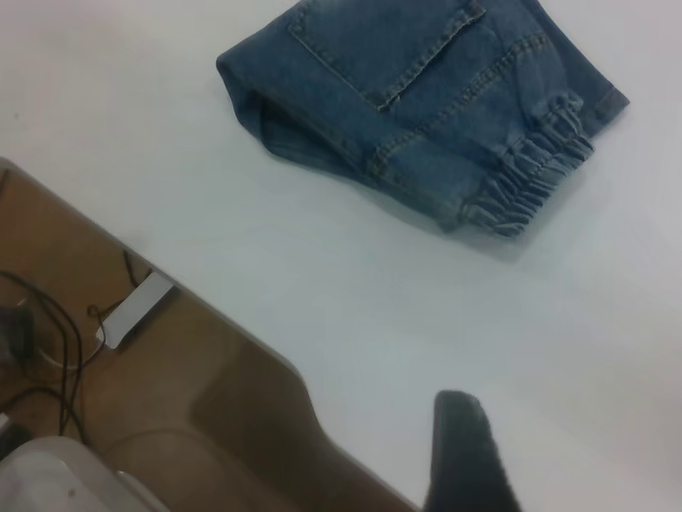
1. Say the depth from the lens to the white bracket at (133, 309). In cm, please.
145.4 cm
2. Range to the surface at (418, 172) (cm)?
44.6 cm
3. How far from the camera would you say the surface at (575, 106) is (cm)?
47.7 cm
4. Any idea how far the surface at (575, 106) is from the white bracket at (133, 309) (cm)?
118.1 cm
